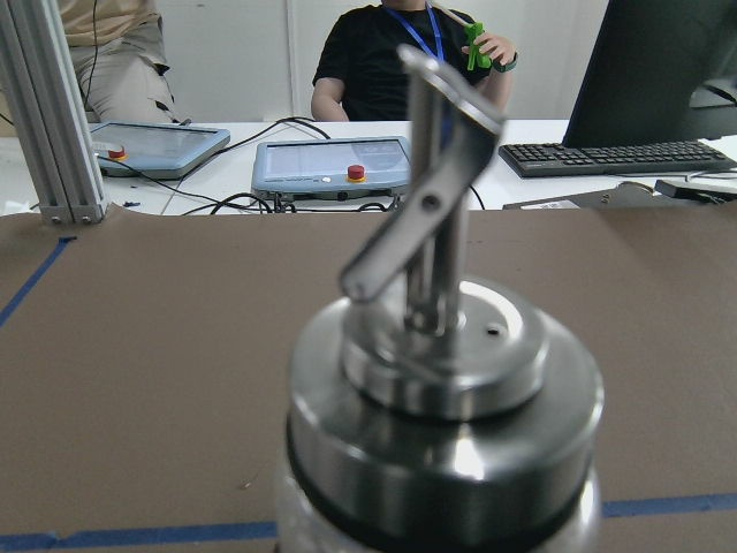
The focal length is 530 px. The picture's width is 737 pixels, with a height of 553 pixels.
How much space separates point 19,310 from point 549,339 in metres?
0.48

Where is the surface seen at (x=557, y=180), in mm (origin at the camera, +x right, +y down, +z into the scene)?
(350, -176, 992)

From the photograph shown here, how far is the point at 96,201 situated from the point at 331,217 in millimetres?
259

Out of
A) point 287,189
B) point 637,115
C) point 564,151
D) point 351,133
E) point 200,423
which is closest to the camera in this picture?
point 200,423

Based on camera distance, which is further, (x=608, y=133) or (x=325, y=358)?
(x=608, y=133)

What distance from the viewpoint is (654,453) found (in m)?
0.35

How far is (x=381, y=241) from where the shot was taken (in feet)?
0.46

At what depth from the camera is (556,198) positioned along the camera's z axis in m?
0.76

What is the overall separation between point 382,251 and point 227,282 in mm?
398

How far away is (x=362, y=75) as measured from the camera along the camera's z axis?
159.1 centimetres

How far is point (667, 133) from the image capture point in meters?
0.76

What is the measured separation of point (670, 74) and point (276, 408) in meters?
0.67

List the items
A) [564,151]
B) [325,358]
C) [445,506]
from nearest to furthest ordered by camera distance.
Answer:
[445,506], [325,358], [564,151]

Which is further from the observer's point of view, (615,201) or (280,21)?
(280,21)

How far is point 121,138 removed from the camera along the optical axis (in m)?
1.07

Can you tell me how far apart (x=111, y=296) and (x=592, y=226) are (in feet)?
1.71

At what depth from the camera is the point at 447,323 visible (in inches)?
6.13

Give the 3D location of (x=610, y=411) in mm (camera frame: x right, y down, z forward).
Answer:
(173, 98, 381)

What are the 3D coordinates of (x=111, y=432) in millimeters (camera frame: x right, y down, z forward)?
(-175, 107, 359)

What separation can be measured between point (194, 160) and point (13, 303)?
1.850 ft

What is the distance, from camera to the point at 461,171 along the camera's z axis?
0.453 feet

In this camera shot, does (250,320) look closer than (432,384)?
No

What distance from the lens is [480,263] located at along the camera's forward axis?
0.55 metres
